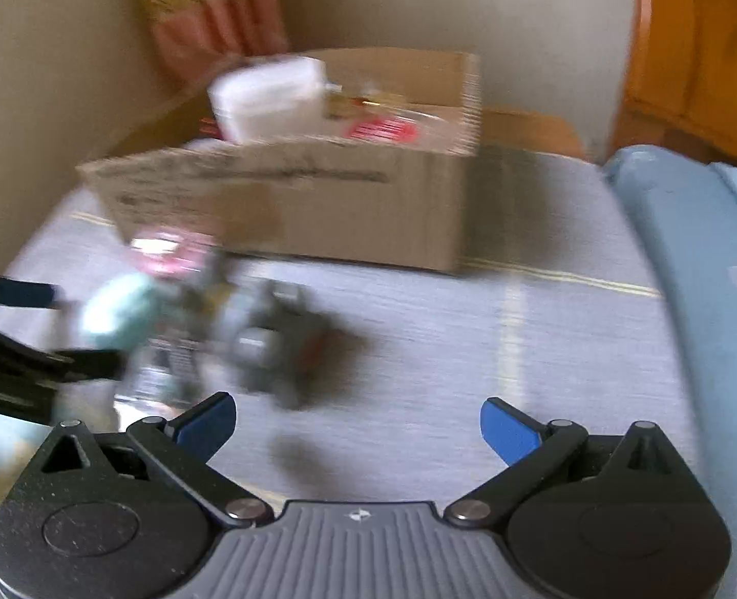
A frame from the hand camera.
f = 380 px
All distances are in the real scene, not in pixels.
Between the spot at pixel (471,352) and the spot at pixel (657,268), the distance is 0.38 m.
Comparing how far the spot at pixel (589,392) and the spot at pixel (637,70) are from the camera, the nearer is the spot at pixel (589,392).
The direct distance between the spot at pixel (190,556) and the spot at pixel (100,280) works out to 0.27 m.
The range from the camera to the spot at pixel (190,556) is 0.04 m.
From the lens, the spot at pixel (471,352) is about 0.18 m away.
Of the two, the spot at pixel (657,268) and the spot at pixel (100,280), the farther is the spot at pixel (657,268).
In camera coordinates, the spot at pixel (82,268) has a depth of 0.24 m.
